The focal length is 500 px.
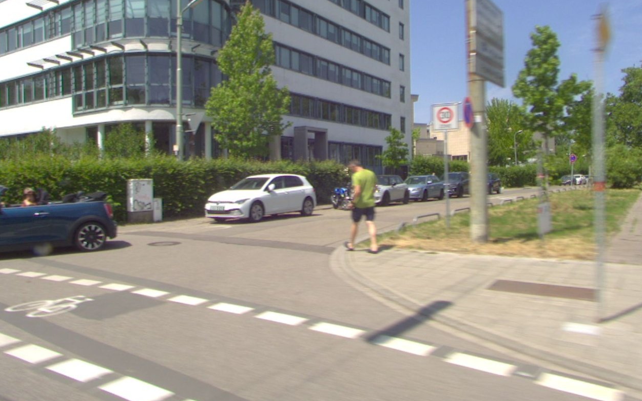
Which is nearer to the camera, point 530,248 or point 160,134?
point 530,248

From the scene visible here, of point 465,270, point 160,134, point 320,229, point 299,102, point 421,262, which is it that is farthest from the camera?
point 299,102

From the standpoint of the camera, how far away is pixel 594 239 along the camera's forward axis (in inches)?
389

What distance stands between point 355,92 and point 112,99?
77.3ft

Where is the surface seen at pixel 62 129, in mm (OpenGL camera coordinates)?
(-13967, 3671, -26339)

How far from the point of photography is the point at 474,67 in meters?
8.76

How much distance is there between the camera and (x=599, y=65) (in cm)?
489

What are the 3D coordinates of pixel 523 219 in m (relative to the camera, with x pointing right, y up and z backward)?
(6.19, -0.53, -15.84)

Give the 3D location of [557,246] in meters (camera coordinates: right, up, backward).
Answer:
(4.07, -0.77, -9.00)

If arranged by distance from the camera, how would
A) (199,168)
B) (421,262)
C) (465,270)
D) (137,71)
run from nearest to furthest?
1. (465,270)
2. (421,262)
3. (199,168)
4. (137,71)

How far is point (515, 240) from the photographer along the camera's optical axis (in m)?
10.3

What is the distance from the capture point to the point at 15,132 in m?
28.4

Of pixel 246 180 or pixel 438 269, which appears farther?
pixel 246 180

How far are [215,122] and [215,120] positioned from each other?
2745 millimetres

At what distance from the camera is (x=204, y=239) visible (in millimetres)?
11721

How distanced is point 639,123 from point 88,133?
247 ft

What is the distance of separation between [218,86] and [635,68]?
78318mm

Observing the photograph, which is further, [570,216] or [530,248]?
[570,216]

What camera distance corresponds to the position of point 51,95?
85.7 ft

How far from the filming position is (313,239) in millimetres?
11784

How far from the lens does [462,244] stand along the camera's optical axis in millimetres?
9966

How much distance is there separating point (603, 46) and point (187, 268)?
6.44 m

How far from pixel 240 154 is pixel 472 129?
48.5 feet
